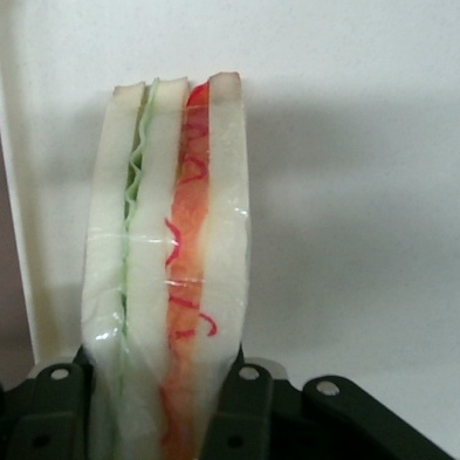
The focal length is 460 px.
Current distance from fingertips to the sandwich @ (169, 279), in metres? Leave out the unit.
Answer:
0.049
